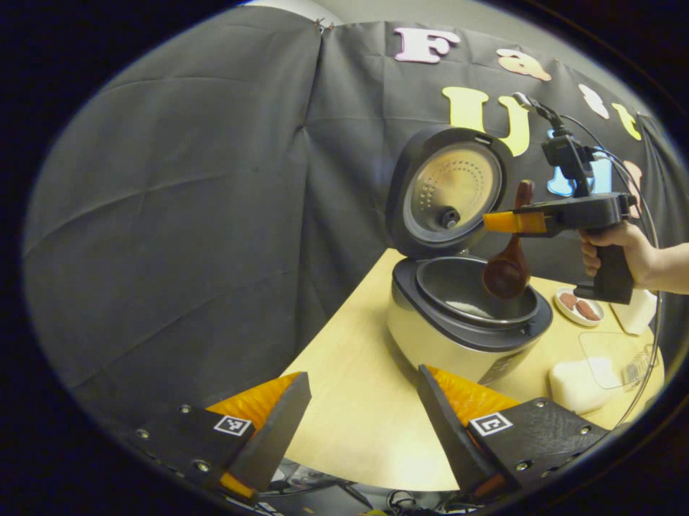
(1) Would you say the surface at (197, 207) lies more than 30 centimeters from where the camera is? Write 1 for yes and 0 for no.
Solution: 1
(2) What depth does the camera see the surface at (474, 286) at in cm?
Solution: 40.2 centimeters
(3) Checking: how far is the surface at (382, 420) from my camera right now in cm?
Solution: 24.1 centimeters
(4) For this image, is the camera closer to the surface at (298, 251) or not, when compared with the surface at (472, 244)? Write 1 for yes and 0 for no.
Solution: 0
